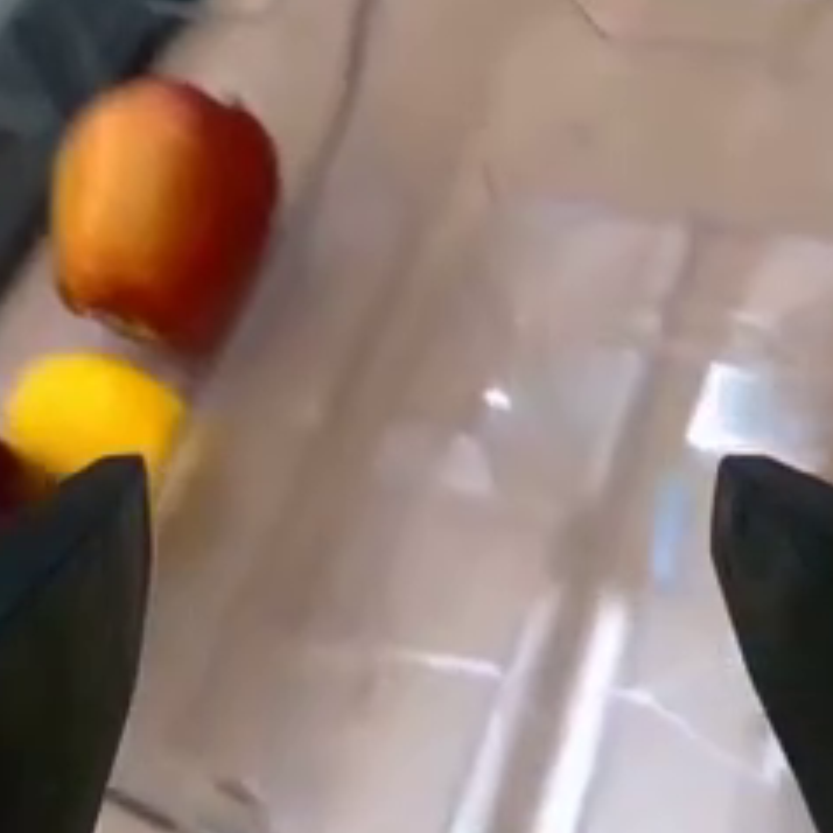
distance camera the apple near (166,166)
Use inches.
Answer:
14.3
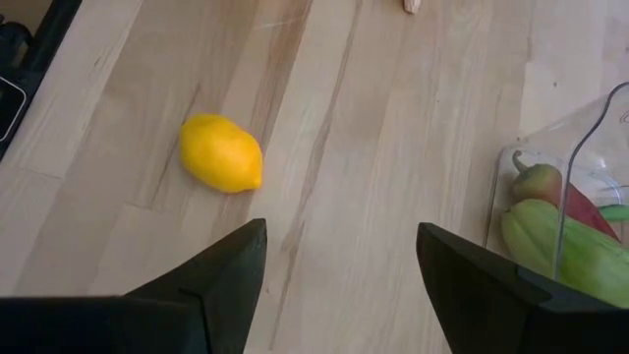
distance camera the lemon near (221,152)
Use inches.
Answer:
8.6
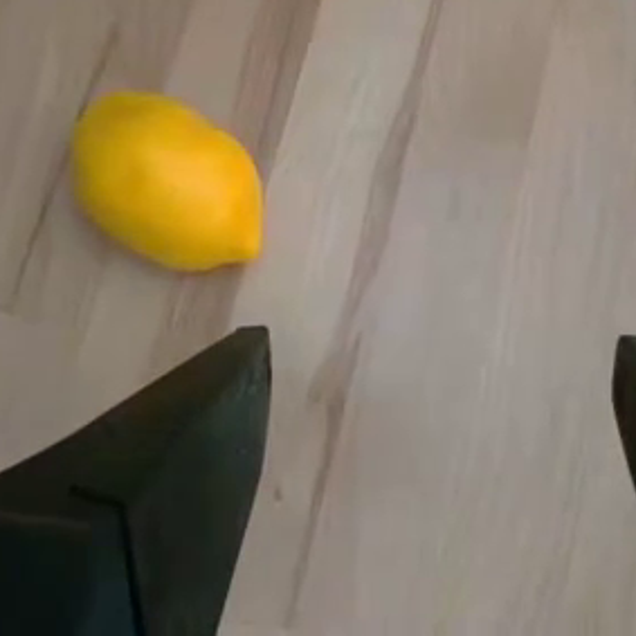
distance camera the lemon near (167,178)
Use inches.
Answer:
8.6
